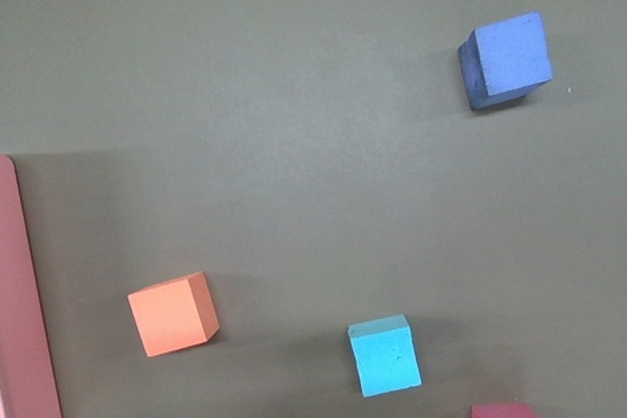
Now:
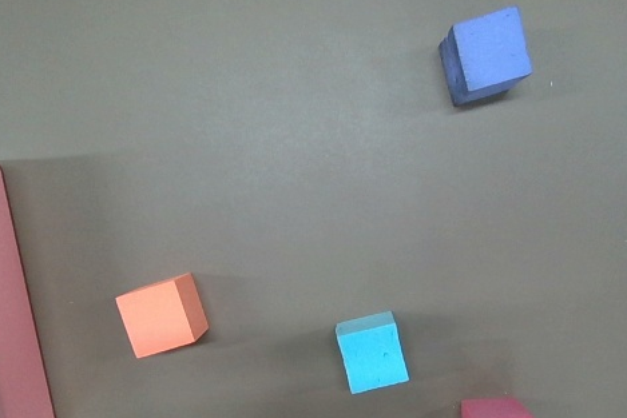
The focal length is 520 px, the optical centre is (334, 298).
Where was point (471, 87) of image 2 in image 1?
[491, 91]
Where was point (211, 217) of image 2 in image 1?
[225, 215]
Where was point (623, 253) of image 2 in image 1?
out of view
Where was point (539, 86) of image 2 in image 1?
[557, 91]
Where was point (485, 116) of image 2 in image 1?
[503, 121]
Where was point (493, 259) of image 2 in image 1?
[508, 264]
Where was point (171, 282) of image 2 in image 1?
[184, 281]
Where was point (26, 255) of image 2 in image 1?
[36, 251]
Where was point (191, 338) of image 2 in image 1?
[203, 338]
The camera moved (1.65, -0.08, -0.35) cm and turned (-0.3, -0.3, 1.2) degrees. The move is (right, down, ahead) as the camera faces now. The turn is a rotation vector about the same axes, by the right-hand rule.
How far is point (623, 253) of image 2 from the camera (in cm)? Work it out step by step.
In image 1: out of view, so can't triangulate
Depth by eye ≈ 53.9 cm
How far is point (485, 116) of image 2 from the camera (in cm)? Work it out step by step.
In image 1: (503, 121)
Lens distortion: small
Without the rotation = (503, 121) rotated by (0.3, 0.3, -1.2) degrees = (503, 114)
Parallax in x = 503 - 485 = 18 px
Pixels from centre = 503 - 334 = 169 px
Depth = (focal length * move right - pixels from centre * move ahead) / parallax = (520 * 1.65 - 169 * (-0.35)) / 18 = (858 - (-59.15)) / 18 = 917.15 / 18 = 51.0 cm
